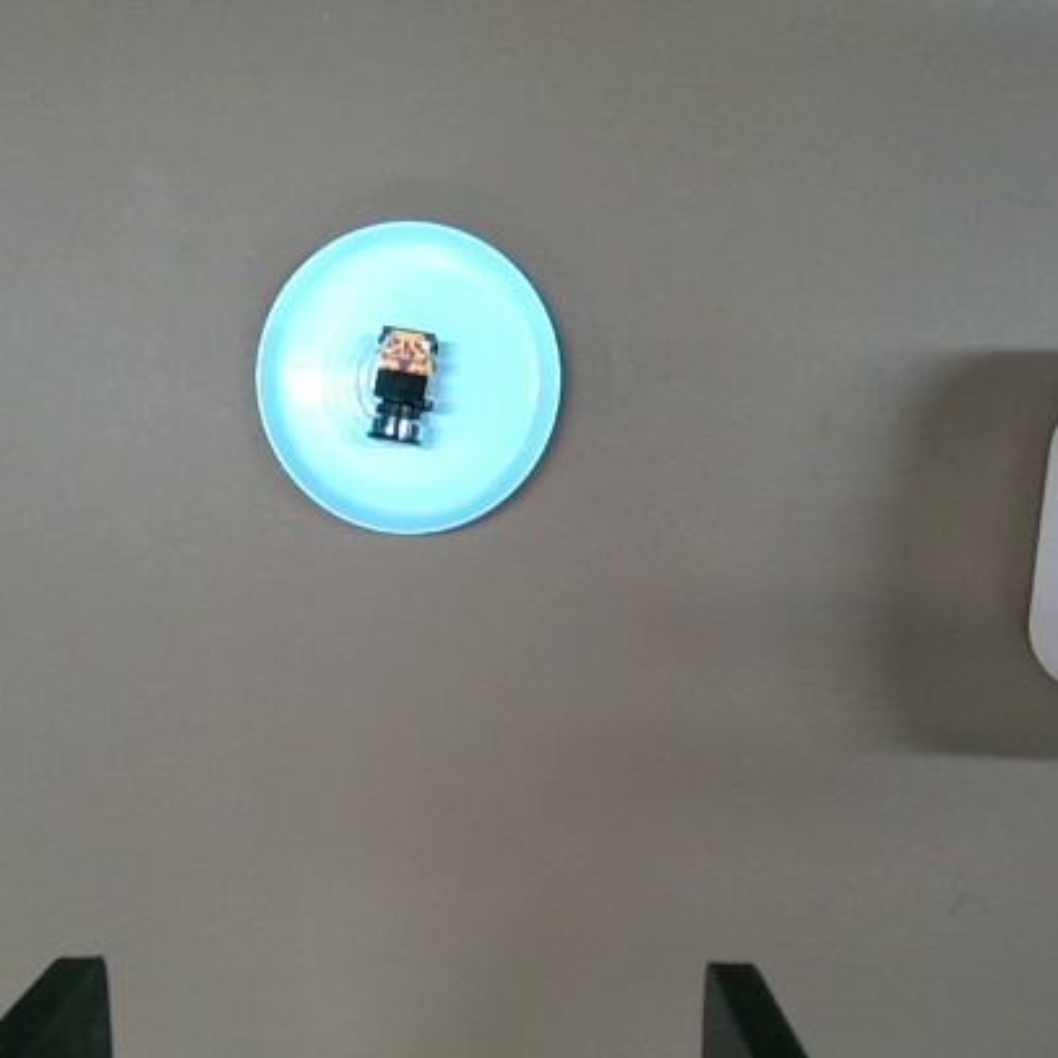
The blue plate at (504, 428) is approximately 0.187 metres in width.
